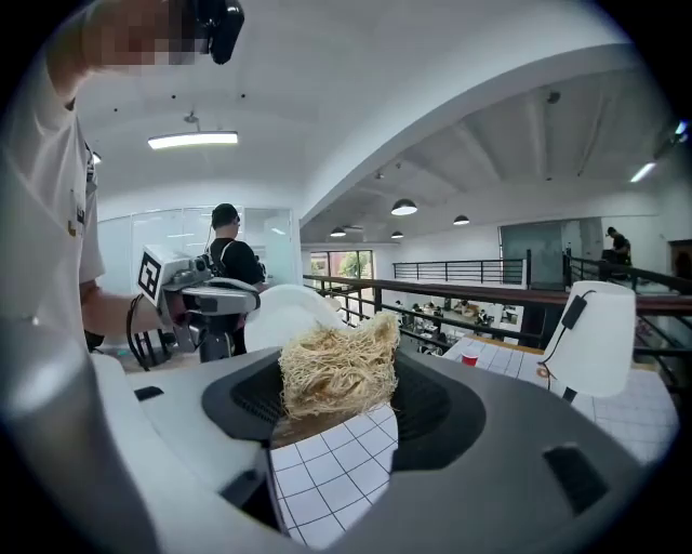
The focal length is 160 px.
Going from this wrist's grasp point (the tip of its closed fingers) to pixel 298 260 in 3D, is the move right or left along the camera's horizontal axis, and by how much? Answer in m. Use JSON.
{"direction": "left", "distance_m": 0.903}

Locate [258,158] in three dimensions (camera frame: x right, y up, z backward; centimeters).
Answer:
(-171.1, 234.2, -274.9)

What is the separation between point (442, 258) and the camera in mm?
6525

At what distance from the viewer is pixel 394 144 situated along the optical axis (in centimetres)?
115.9

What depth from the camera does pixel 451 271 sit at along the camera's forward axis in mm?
6253

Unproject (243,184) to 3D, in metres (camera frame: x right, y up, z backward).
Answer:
(-1.943, 1.738, -2.720)

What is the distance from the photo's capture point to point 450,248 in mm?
6155

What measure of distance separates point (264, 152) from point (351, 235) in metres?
4.435

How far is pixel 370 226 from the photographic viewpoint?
667.2 cm

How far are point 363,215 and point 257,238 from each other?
4676 millimetres

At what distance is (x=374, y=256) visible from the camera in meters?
8.221

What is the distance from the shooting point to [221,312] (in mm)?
179

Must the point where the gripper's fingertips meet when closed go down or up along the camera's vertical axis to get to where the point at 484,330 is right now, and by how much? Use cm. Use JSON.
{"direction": "down", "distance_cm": 28.4}

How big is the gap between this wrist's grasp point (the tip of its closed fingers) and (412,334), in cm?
132.3

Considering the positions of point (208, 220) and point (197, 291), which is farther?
point (208, 220)

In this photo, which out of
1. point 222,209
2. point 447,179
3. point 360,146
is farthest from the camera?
point 447,179

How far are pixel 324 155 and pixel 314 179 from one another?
0.514 meters

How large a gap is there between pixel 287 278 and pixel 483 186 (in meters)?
6.699

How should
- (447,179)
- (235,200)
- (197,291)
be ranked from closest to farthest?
(197,291) → (235,200) → (447,179)

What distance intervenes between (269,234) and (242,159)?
166.2 cm

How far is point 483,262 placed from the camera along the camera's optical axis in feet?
16.432

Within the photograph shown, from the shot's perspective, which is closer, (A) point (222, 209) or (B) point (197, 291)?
(B) point (197, 291)

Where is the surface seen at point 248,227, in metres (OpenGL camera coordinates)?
(-1.881, 0.895, -2.952)

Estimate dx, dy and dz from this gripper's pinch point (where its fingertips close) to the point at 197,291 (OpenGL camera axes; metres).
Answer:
(-0.182, 0.028, -0.066)

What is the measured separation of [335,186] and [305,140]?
1.670 m

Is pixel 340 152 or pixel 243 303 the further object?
pixel 340 152

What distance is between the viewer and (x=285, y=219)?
127.70 inches
